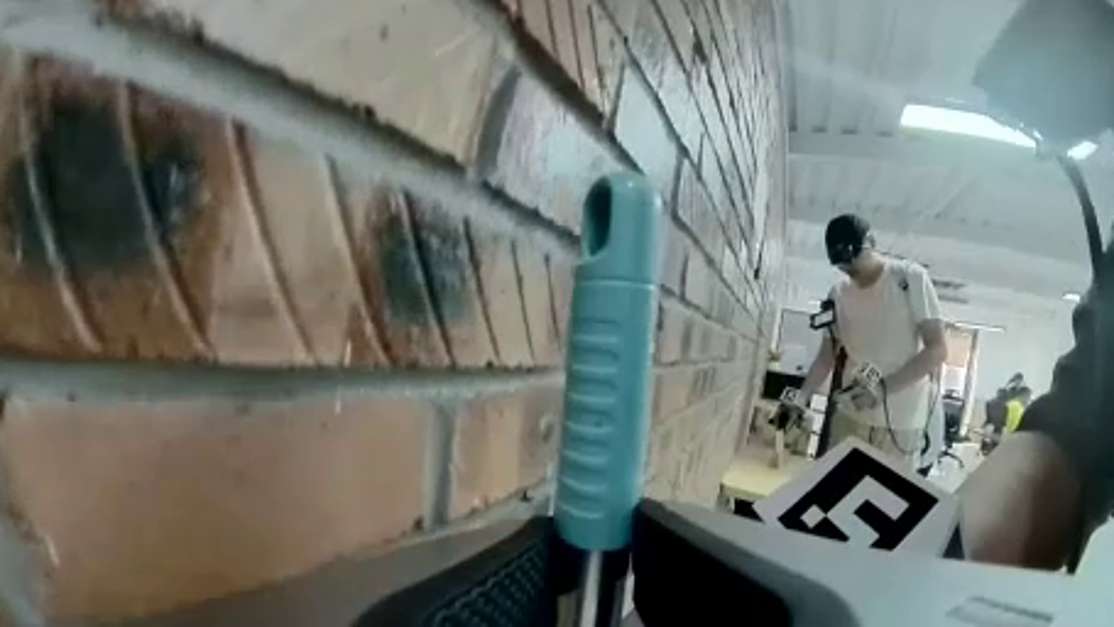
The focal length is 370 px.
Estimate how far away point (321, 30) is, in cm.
6.4
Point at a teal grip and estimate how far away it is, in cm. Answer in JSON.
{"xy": [601, 424], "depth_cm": 9.2}
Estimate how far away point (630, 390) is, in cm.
9.2
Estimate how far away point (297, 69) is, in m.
0.062
